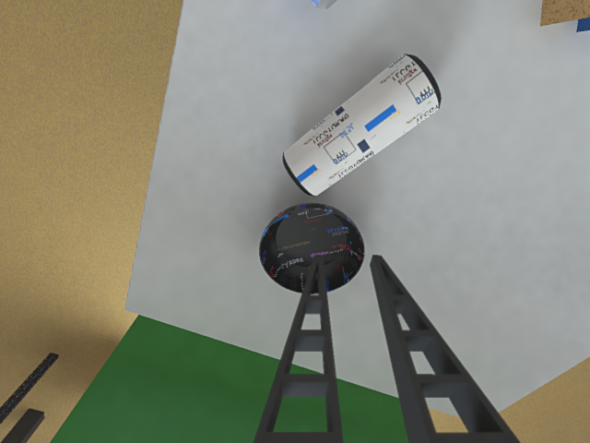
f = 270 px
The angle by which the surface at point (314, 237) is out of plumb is 90°.
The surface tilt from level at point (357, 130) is 15°.
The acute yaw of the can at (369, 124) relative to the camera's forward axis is 46°.
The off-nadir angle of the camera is 29°.
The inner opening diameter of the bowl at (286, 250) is 4 inches.
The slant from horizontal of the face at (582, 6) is 90°.
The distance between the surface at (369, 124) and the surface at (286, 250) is 7 inches.
